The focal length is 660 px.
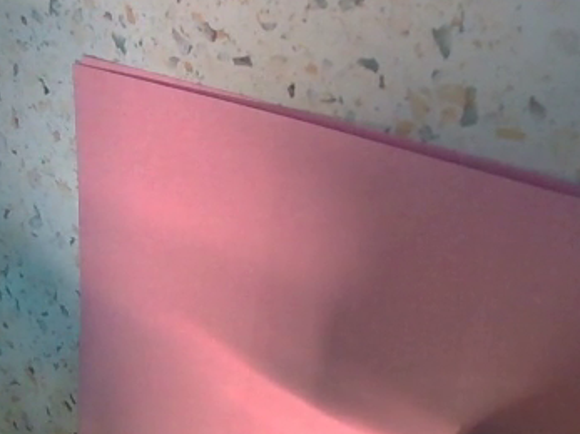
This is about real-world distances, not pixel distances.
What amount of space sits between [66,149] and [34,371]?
0.187 ft

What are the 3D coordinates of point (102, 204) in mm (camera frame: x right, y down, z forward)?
(-34, -2, 122)

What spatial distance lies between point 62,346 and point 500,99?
107mm

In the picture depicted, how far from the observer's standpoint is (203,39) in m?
0.10

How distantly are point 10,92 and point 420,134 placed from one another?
86 millimetres

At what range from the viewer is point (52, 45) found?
120mm

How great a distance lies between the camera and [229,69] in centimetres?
9.8

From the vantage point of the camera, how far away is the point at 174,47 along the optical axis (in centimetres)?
10.3

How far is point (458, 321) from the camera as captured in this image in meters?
0.09

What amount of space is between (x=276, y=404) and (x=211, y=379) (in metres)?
0.01

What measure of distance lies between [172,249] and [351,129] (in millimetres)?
42

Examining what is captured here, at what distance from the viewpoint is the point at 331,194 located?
9.2 centimetres

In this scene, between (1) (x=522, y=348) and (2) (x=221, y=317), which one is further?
(2) (x=221, y=317)

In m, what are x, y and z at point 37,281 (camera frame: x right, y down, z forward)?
(-0.053, 0.014, 0.141)

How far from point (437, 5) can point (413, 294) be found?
3.7cm

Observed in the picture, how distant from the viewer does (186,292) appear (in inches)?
4.52

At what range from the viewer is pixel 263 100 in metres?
0.10

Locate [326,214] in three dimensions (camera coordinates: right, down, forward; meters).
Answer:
(0.005, 0.000, 0.094)

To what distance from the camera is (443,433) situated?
3.57 inches

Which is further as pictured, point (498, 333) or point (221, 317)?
point (221, 317)
